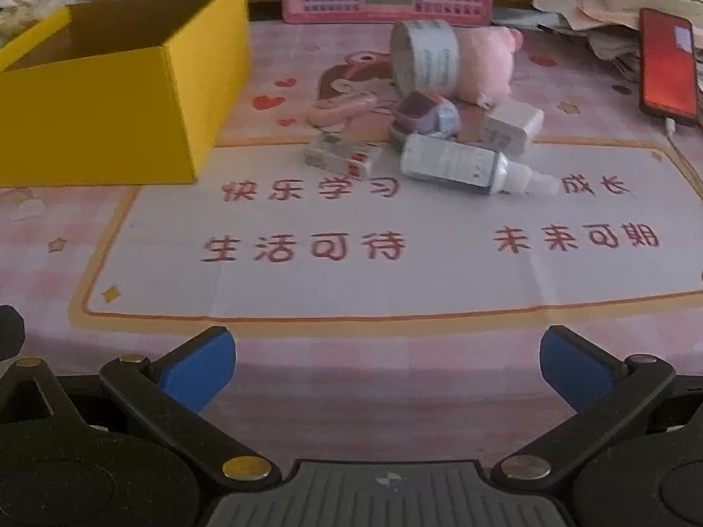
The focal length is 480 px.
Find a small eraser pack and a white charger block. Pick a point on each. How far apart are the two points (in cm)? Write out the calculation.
Small eraser pack: pixel (341, 155), depth ~ 36.5 cm
White charger block: pixel (511, 125), depth ~ 39.0 cm
Offset across the image ~ 14.4 cm
Depth offset = 39.0 - 36.5 = 2.5 cm
Total distance = sqrt(offset across the image**2 + depth offset**2) = sqrt(14.4**2 + 2.5**2) = 14.6 cm
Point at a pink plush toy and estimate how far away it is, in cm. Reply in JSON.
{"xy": [487, 65], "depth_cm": 42.7}
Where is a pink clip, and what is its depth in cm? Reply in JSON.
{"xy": [338, 109], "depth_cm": 42.8}
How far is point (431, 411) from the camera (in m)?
0.225
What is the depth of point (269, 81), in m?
0.505
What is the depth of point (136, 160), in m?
0.341
